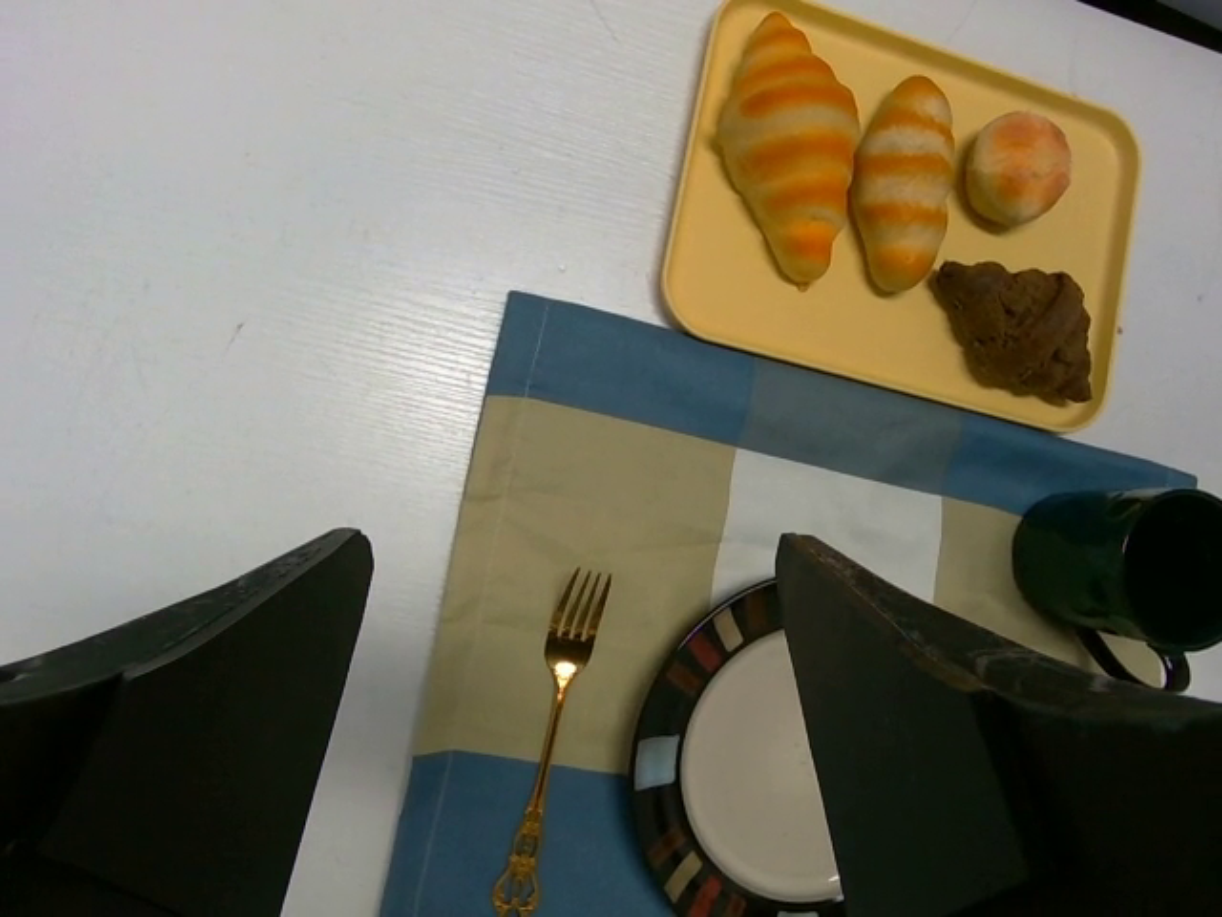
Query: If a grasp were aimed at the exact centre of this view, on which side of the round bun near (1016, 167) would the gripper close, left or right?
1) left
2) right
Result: 1) left
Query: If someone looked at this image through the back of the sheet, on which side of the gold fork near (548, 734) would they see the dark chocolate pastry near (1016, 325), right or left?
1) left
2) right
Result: 1) left
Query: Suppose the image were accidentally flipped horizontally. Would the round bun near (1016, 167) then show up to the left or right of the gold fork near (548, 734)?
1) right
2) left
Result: 2) left
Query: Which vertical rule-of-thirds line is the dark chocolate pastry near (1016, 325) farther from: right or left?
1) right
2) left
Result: 2) left
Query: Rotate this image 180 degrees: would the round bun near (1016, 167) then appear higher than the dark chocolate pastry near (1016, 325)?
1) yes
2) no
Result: 2) no
